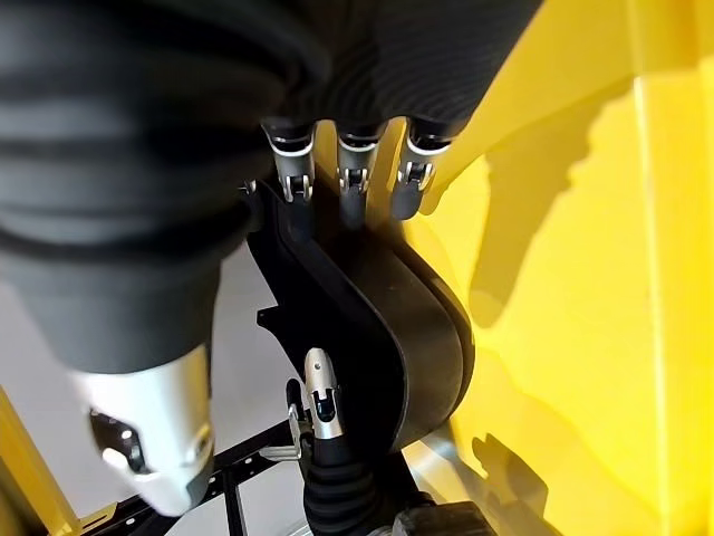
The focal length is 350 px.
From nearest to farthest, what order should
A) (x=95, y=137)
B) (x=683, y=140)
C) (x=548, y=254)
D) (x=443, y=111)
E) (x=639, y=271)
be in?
1. (x=95, y=137)
2. (x=443, y=111)
3. (x=683, y=140)
4. (x=639, y=271)
5. (x=548, y=254)

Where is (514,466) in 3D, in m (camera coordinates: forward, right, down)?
(0.225, 0.111, 0.114)

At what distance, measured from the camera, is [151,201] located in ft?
0.153

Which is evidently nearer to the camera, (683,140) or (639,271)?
(683,140)

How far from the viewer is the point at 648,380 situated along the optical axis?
13.7cm

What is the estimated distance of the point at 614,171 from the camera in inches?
4.69

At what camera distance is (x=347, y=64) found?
0.203ft

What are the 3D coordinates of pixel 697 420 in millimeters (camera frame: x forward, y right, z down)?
(131, 134, 50)

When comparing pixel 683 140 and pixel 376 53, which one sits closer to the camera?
pixel 376 53

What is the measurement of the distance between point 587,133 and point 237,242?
12.7cm

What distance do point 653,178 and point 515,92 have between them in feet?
0.185

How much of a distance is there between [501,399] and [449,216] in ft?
0.376

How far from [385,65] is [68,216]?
0.056 m

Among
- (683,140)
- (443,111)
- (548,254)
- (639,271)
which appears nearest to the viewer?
(443,111)

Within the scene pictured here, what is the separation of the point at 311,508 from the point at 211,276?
0.232m

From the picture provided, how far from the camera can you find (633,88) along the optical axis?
0.106 meters

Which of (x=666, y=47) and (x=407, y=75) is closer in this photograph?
(x=407, y=75)

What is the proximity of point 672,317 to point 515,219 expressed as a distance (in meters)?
0.066

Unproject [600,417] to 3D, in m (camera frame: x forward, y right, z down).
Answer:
(0.163, 0.120, 0.060)

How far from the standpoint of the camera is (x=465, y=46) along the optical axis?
2.49 inches

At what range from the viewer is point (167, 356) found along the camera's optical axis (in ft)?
0.208

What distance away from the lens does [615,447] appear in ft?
0.530

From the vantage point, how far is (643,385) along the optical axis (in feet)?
0.459
